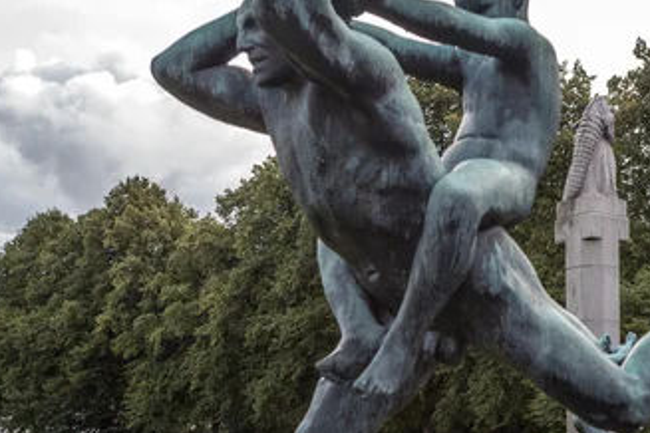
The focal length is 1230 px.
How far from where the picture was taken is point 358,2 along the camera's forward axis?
3316mm

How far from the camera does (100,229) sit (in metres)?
56.6

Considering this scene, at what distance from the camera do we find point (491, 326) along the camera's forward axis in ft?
11.5

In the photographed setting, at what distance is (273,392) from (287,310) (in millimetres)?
2762

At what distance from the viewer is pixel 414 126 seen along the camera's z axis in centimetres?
343

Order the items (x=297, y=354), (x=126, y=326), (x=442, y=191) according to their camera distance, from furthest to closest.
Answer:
(x=126, y=326)
(x=297, y=354)
(x=442, y=191)

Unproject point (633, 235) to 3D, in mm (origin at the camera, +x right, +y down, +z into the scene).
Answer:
(9203, 553, 36170)

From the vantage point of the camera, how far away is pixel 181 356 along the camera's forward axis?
48986 millimetres

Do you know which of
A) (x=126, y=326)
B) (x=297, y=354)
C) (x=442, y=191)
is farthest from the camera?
(x=126, y=326)

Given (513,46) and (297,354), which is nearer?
(513,46)

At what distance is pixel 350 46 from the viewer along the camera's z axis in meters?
3.21

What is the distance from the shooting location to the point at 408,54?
3.79 m

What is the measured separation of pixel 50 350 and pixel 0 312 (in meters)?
5.53

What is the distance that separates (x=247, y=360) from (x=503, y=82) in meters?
40.6

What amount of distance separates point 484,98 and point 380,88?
519 mm

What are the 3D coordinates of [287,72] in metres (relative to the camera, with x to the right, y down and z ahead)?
(-0.10, -0.40, 3.46)

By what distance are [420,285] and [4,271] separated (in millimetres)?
62985

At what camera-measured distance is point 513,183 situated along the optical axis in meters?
3.50

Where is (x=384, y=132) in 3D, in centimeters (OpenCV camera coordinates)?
(16, -23, 337)

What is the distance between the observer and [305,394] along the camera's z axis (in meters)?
40.9

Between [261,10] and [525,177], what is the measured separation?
0.97 metres

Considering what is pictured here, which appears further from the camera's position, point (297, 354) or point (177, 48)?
point (297, 354)

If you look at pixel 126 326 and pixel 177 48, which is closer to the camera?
pixel 177 48
